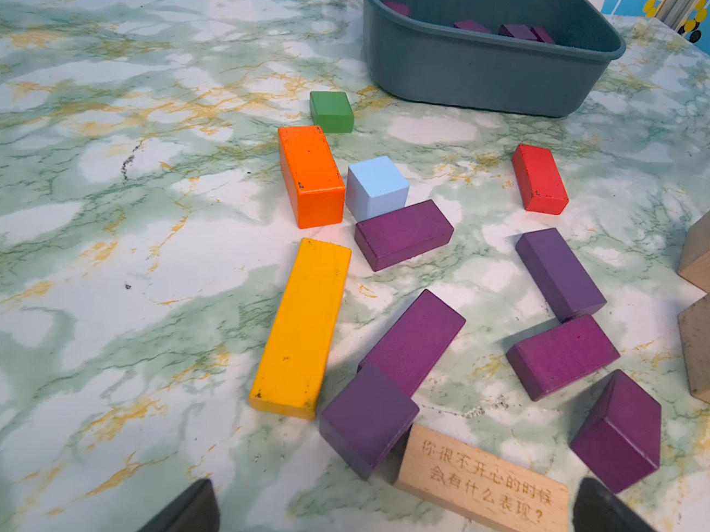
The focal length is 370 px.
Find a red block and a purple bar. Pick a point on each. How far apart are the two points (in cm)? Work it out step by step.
Red block: pixel (543, 192), depth: about 28.0 cm
Purple bar: pixel (412, 230), depth: about 23.4 cm
Difference in the image plane: about 10.8 cm
Depth difference = 28.0 - 23.4 = 4.6 cm
Total distance = sqrt(difference in the image plane^2 + depth difference^2) = sqrt(10.8^2 + 4.6^2) = 11.7 cm
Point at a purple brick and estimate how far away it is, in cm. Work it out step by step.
Location: (409, 350)
Edges: (391, 327), (436, 361)
Apparent size = sqrt((436 - 391)^2 + (361 - 327)^2) = 56 px
Real size: about 2.9 cm
Depth = focal length * real size / apparent size = 370 * 2.9 / 56 = 19.2 cm
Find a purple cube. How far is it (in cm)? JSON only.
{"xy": [616, 443], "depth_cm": 17.6}
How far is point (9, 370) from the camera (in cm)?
16.1
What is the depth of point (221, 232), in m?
0.222
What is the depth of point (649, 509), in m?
0.181
